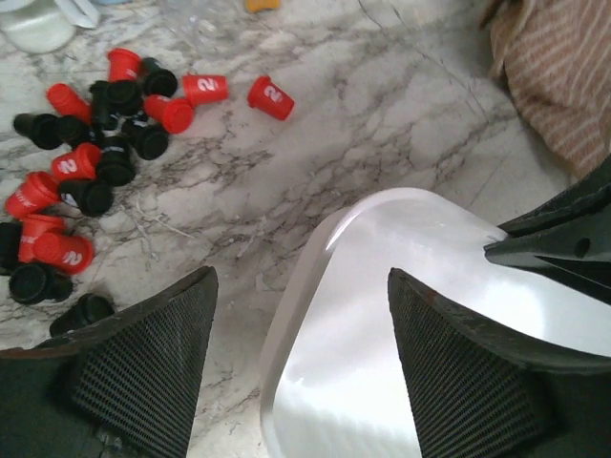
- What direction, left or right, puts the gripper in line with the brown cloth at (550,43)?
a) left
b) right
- b) right
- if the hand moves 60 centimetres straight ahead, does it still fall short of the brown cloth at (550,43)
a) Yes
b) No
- b) No
